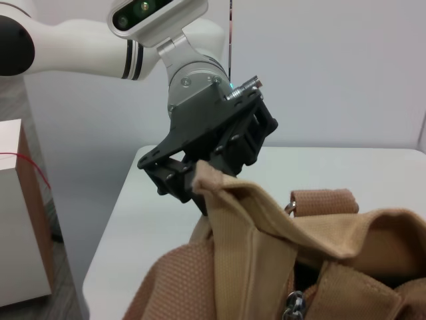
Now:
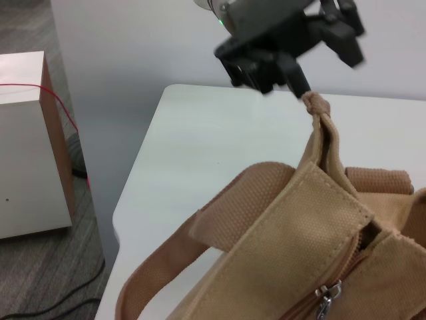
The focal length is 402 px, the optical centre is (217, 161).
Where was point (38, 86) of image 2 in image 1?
[15, 154]
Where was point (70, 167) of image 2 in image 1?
[50, 232]
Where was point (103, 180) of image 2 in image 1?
[80, 245]
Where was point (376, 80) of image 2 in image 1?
[337, 131]
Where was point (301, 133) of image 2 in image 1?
[270, 186]
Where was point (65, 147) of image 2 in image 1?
[44, 212]
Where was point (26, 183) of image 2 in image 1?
[3, 252]
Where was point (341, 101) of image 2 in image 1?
[307, 153]
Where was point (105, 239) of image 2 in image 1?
[84, 306]
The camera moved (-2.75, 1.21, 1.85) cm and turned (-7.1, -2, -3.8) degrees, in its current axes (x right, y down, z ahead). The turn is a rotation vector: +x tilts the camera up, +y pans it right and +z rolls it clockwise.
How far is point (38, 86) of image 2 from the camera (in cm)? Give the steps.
Match in image 1: (15, 154)
Lens distortion: small
Without the rotation = (15, 154) rotated by (7.1, 2, 3.8) degrees = (33, 91)
Shift in x = 33 − 38 = -5 px, too small to triangulate
Depth by eye ≈ 122.9 cm
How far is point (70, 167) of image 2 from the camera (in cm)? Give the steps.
Match in image 1: (50, 232)
Lens distortion: small
Without the rotation = (50, 232) rotated by (7.1, 2, 3.8) degrees = (66, 170)
Shift in x = 66 − 70 = -4 px, too small to triangulate
Depth by eye ≈ 172.0 cm
